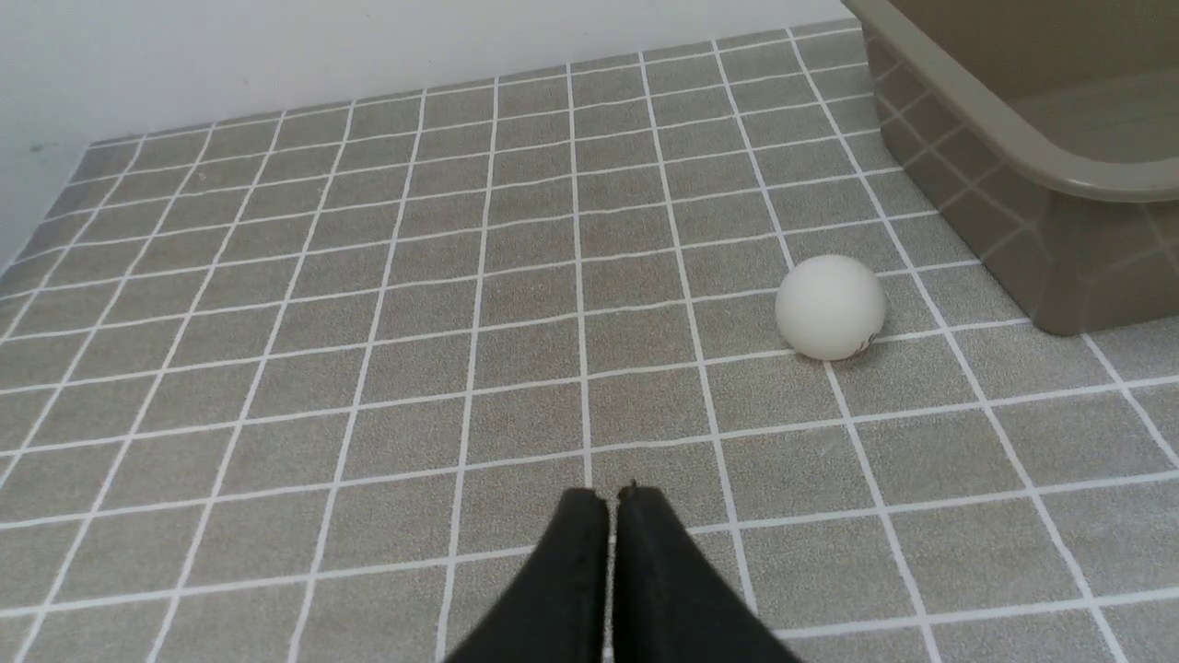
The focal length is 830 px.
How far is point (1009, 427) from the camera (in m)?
0.291
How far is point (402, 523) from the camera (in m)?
0.295
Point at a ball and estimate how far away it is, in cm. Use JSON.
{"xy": [829, 307], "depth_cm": 30.6}
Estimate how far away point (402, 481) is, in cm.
31.0
